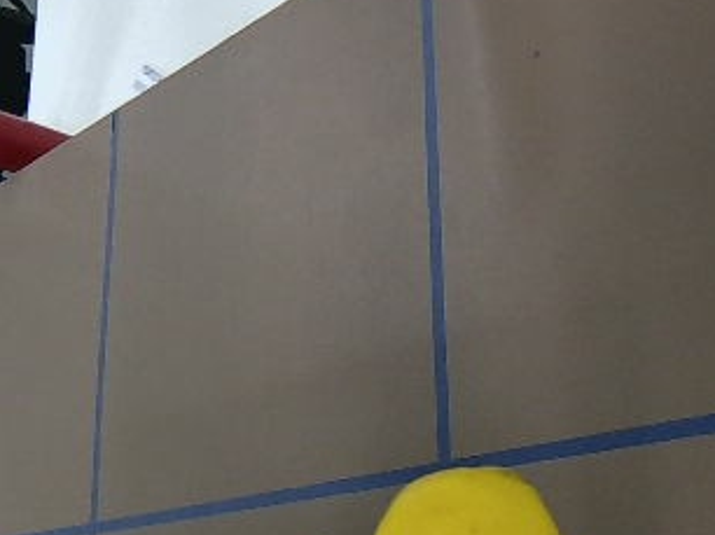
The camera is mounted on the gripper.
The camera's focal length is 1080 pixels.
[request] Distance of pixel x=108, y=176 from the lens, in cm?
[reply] 104.3
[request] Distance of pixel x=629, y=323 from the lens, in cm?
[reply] 58.5
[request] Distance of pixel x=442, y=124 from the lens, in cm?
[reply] 72.7
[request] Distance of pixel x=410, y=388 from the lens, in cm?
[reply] 69.2
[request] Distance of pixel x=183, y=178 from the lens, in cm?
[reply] 94.5
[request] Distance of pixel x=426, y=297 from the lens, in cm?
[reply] 70.0
